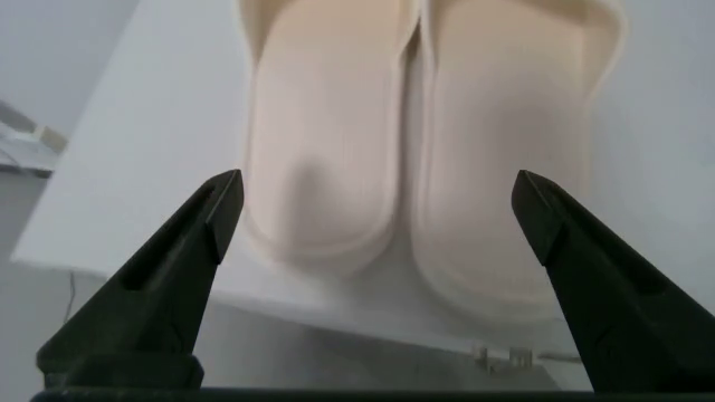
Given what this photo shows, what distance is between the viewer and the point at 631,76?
18.4 centimetres

